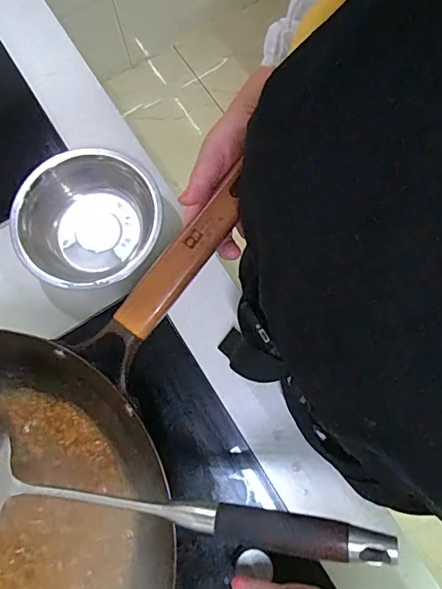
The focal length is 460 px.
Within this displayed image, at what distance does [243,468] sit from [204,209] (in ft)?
0.977

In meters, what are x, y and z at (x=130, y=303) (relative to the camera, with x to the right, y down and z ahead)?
(-0.073, 0.007, 0.376)

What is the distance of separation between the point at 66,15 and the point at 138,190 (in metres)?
1.041

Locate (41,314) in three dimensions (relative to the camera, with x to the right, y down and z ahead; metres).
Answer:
(-0.215, 0.024, 0.558)

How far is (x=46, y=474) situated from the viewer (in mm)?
436

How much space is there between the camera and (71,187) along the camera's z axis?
0.572 metres

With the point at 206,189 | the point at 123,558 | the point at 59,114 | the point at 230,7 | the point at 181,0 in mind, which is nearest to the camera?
the point at 206,189

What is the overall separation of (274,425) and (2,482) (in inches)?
11.01

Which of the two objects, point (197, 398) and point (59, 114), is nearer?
point (197, 398)

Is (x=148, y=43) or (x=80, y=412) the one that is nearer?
(x=80, y=412)

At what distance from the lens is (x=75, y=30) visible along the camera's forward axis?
53.18 inches

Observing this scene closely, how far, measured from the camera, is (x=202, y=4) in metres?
1.519

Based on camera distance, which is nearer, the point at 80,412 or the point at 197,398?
the point at 80,412

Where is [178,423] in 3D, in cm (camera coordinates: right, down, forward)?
(-4.8, 14.5, 53.1)

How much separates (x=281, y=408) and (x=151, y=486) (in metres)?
0.175

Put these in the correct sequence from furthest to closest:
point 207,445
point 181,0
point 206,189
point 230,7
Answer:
point 230,7 > point 181,0 > point 207,445 > point 206,189

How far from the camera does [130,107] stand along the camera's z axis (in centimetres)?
154.1

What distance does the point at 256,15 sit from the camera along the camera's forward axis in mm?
1708

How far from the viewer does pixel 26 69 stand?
64.8cm

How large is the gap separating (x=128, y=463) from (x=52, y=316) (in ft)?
0.699

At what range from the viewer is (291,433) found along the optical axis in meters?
0.529

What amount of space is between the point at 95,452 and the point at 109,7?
4.520 feet

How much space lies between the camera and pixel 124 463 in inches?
17.09
